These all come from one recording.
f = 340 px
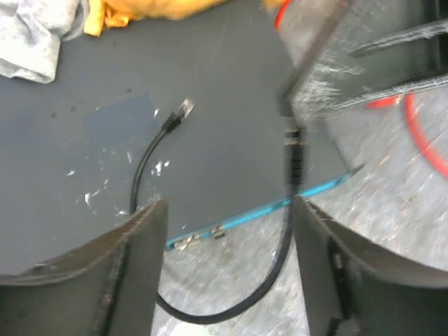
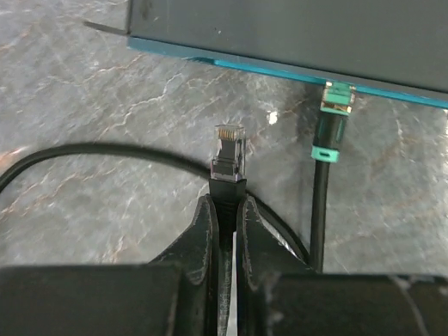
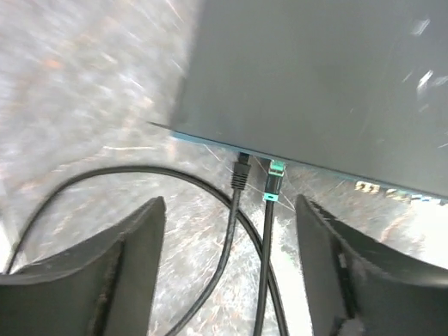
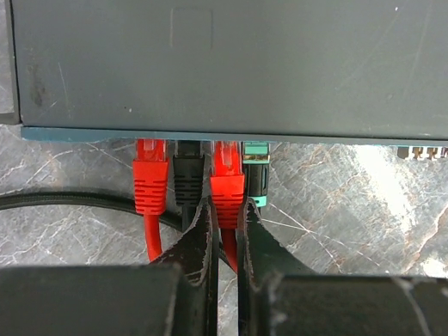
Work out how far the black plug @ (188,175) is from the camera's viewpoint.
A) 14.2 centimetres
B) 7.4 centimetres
A) 14.2 centimetres
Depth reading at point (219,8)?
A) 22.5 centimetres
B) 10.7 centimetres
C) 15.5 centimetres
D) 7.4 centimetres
B) 10.7 centimetres
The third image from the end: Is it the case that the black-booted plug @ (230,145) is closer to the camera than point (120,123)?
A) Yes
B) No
A) Yes
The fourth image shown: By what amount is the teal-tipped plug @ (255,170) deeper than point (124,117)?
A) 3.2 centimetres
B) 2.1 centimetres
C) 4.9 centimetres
A) 3.2 centimetres
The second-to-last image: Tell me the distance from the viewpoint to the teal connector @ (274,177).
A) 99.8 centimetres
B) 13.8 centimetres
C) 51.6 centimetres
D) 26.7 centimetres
D) 26.7 centimetres
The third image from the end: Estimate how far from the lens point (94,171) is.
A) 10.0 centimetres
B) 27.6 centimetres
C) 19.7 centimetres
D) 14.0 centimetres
C) 19.7 centimetres
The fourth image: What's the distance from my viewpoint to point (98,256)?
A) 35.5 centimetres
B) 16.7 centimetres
B) 16.7 centimetres
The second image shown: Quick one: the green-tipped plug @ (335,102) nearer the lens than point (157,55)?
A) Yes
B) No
A) Yes
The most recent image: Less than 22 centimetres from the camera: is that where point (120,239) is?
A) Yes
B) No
A) Yes
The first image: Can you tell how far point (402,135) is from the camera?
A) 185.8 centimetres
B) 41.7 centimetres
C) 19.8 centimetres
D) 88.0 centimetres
B) 41.7 centimetres
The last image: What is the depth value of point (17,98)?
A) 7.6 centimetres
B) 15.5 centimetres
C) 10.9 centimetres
C) 10.9 centimetres
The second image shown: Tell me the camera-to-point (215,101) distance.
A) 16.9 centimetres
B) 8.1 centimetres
A) 16.9 centimetres
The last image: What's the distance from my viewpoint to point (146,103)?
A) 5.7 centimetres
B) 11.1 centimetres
B) 11.1 centimetres
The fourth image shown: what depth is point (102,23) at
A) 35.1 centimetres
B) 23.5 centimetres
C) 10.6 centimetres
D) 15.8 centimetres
C) 10.6 centimetres
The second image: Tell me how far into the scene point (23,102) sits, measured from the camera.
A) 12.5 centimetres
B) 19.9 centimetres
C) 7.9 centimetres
B) 19.9 centimetres
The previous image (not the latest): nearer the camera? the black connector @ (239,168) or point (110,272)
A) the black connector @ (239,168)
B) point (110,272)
B) point (110,272)
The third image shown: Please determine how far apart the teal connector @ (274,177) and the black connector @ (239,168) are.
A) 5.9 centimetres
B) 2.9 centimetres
B) 2.9 centimetres
